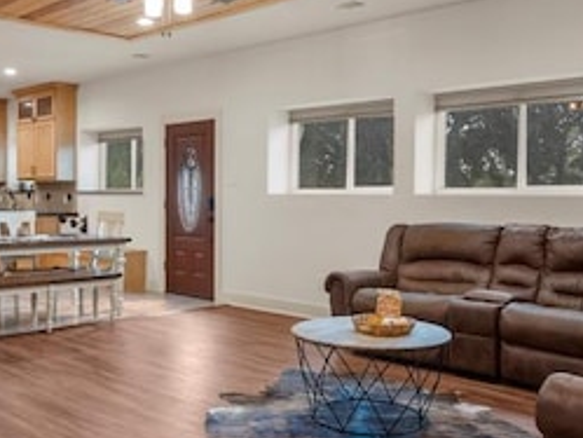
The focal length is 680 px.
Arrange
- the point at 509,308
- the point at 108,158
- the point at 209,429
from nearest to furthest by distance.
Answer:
the point at 209,429 < the point at 509,308 < the point at 108,158

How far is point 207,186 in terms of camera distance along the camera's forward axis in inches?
292

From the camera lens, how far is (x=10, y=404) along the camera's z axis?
3.73 m

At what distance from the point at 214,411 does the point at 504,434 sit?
1.49 meters

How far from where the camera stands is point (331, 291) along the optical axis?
5.16m

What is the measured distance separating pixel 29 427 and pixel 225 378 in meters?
1.35

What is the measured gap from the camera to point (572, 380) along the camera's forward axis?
7.98 feet

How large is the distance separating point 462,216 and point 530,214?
52 centimetres

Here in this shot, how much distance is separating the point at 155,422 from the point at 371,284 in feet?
7.01

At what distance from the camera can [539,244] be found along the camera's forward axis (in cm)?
490

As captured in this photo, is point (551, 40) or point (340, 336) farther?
point (551, 40)

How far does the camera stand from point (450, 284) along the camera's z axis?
16.8 ft

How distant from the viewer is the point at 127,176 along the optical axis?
879 centimetres

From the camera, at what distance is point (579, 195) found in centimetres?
507

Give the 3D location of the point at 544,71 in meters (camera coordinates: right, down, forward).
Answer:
(1.79, -1.08, 5.07)

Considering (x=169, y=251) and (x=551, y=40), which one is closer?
(x=551, y=40)

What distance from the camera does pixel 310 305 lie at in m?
6.54

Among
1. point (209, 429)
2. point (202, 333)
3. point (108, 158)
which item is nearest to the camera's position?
point (209, 429)

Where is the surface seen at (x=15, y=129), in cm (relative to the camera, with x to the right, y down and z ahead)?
(-426, -137, 991)

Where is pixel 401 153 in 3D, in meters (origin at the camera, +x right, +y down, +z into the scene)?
(0.90, -0.57, 5.84)

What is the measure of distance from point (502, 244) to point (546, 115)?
109cm

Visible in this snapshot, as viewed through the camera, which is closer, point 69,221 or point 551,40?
point 551,40

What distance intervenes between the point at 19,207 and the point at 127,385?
21.6 feet
